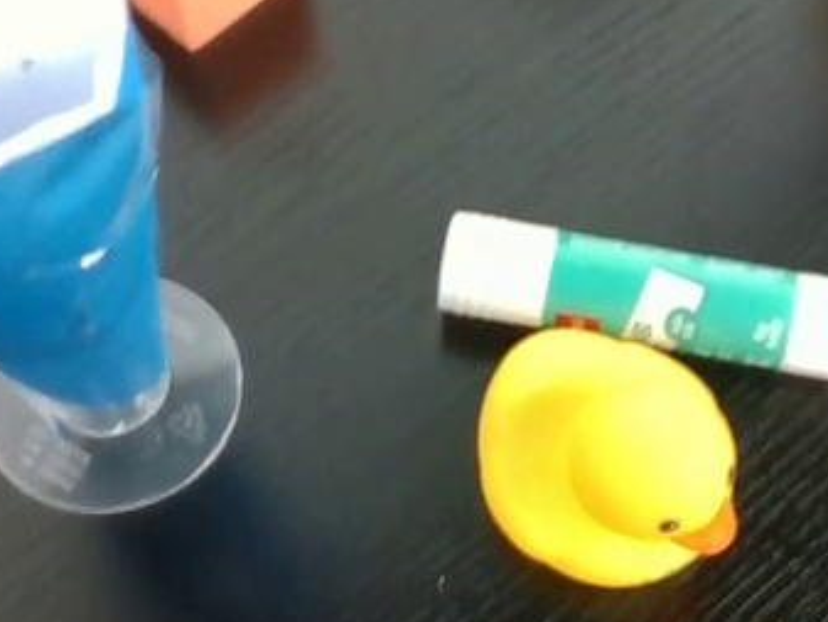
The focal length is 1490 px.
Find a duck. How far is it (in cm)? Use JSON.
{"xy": [608, 448], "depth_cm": 25.8}
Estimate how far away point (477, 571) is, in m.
0.287
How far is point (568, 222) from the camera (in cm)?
32.4
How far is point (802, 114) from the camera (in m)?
0.337
